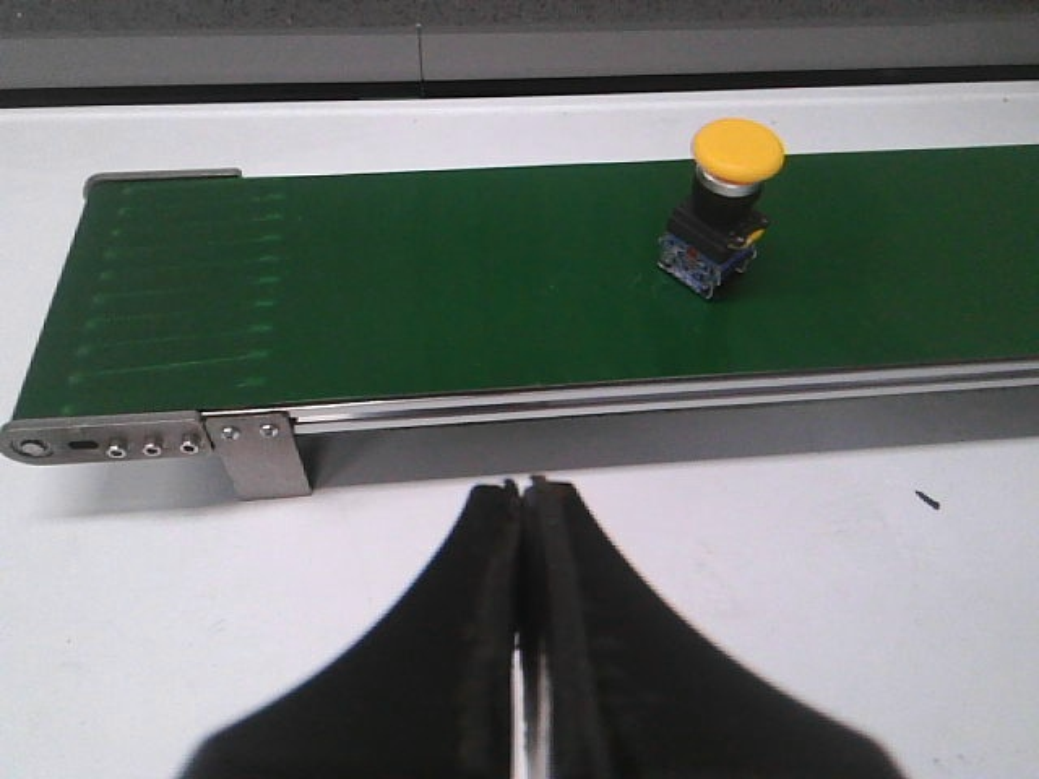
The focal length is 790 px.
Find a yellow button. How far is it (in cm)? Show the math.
Pixel: (737, 150)
Opposite edges: (692, 151), (783, 151)
Apparent size = 783 - 692 = 91 px
True size ≈ 3.6 cm
Distance = focal length · true size / apparent size = 790 · 3.6 / 91 = 31.3 cm
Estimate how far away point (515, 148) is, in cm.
55.5
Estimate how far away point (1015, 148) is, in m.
0.457
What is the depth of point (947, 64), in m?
0.621
